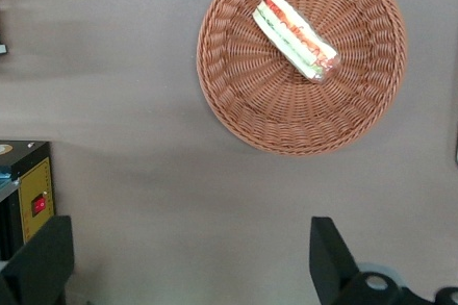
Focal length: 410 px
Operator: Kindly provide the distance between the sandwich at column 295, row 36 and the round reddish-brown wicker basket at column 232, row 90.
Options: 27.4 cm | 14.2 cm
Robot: 14.2 cm
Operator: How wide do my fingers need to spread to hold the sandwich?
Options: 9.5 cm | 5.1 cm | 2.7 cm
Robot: 5.1 cm
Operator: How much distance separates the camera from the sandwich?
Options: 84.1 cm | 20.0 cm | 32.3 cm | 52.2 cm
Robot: 52.2 cm
